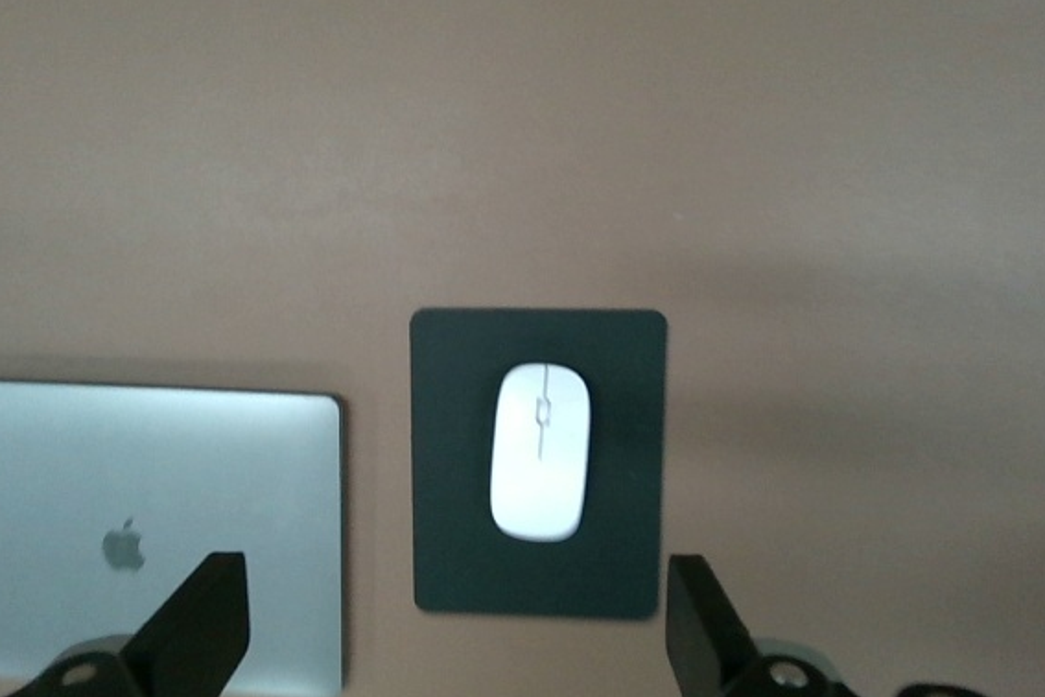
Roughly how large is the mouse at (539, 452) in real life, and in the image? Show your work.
Physical size ≈ 11.4 cm
Edge pixels: (535, 541), (545, 364)
Apparent size = √((545 − 535)² + (541 − 364)²) = 177 px
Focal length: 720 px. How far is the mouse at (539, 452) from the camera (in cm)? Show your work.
Distance = focal length × physical size / apparent size = 720 × 11.4 / 177 = 46.4 cm
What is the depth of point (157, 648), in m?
0.115
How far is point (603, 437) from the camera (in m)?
0.461
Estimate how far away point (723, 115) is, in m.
0.434
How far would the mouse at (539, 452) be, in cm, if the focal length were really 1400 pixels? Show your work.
Distance = focal length × physical size / apparent size = 1400 × 11.4 / 177 = 90.2 cm
